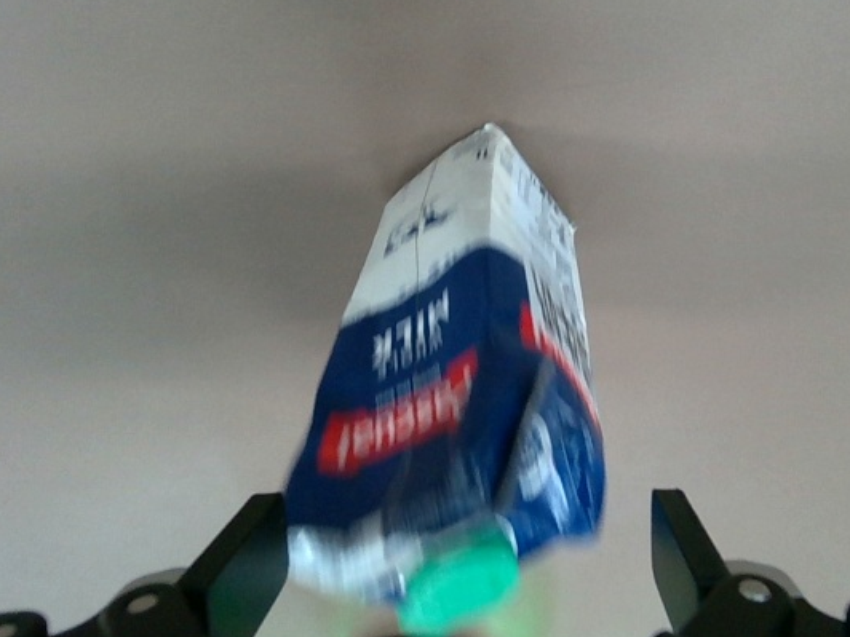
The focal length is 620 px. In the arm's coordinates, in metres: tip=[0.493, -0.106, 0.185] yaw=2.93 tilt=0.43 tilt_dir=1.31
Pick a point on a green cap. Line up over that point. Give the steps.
Green cap: pixel (472, 577)
Where the gripper would land: (469, 500)
Gap right in the image ≈ 0.001 m
Gap up in the image ≈ -0.009 m
Image right, in the arm's axes = (cos(yaw), sin(yaw)) = (cos(2.93), sin(2.93)) = (-0.978, 0.210)
Image up, in the arm's axes = (-sin(yaw), cos(yaw)) = (-0.210, -0.978)
Move = gap right × image right + gap up × image up = 0.001 × (-0.978, 0.210) + (-0.009) × (-0.210, -0.978) = (0.001, 0.009) m
New position = tip + move = (0.493, -0.106) + (0.001, 0.009) = (0.494, -0.097) m
Distance to move = √(0.001² + 0.009²) = 0.009 m
Lined up before moving (within 0.02 m)? 0.009 < 0.02, so yes
